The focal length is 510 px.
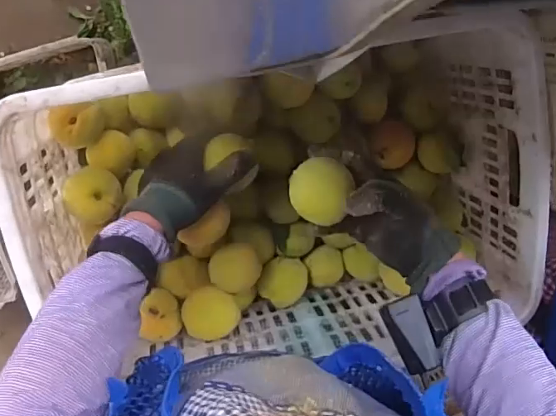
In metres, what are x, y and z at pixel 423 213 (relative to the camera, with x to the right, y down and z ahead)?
(0.132, 0.005, 0.447)

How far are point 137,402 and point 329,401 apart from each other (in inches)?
4.56

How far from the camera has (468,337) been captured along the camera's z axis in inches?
16.08

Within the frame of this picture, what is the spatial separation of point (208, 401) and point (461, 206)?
0.51 metres

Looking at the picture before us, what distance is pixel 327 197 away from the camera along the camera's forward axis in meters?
0.46

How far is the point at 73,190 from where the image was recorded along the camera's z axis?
0.52 metres

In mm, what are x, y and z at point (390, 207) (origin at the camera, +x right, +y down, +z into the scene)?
(95, -1, 421)

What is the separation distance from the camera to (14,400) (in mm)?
276

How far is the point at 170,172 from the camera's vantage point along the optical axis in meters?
0.48

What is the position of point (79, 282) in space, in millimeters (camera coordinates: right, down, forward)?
(-152, 59, 369)

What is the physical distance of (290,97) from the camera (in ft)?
1.91

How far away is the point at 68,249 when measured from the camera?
52.0cm

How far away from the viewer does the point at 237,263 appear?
0.58 m

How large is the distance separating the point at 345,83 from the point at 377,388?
0.36 metres

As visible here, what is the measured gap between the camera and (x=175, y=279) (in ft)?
1.96

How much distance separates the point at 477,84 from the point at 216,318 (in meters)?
0.42
